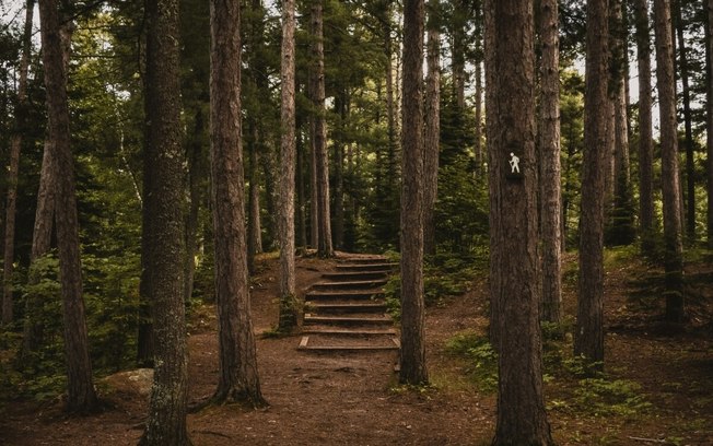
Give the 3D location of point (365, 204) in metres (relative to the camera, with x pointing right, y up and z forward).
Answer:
(0.51, 0.99, 28.64)

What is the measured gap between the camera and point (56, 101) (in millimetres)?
7281

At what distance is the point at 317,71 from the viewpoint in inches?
671

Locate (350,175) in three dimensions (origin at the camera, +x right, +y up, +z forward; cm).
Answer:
(-33, 262, 2867)

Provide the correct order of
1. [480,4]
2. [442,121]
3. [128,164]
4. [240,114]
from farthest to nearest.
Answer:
[442,121] > [128,164] > [480,4] > [240,114]

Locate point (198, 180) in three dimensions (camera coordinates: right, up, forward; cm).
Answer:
(-455, 121, 1500)

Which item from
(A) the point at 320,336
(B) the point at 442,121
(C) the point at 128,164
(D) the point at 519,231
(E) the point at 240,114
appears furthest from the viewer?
(B) the point at 442,121

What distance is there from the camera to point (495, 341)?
379 inches

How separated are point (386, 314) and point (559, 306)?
536 cm

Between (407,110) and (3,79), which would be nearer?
(407,110)

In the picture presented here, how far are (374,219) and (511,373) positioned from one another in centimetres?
1883

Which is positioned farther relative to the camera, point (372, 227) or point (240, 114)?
point (372, 227)

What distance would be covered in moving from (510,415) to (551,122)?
22.4ft

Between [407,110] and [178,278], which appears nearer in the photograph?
[178,278]

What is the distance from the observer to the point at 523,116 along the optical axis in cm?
500

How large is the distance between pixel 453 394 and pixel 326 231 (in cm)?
1145

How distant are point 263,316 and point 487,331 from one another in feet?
22.7

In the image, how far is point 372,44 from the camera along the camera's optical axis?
62.7ft

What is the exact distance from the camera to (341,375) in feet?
32.4

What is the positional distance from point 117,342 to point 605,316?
10325mm

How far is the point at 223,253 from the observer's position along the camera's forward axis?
7117 mm

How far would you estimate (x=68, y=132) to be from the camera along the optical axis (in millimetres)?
7359

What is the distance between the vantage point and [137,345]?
33.0 ft
